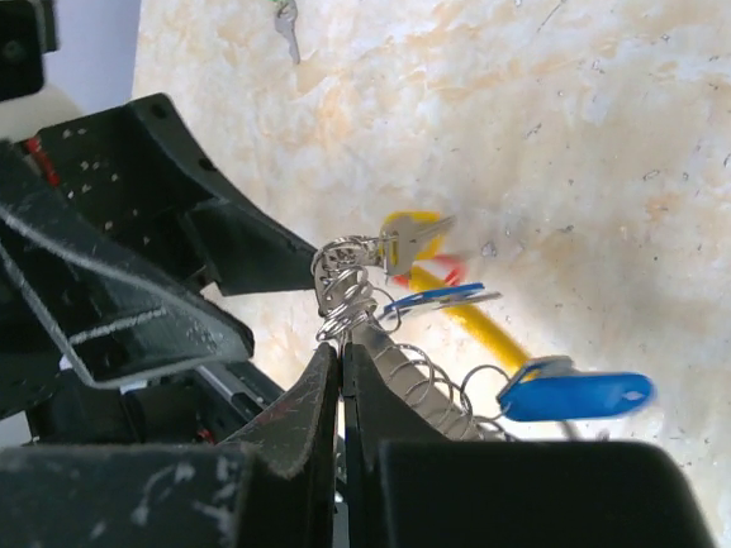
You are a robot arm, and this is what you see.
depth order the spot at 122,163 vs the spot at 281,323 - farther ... the spot at 281,323
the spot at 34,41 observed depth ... 19.8 centimeters
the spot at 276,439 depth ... 7.7 centimeters
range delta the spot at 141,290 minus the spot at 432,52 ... -12.1 centimeters
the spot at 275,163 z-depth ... 40.0 centimeters
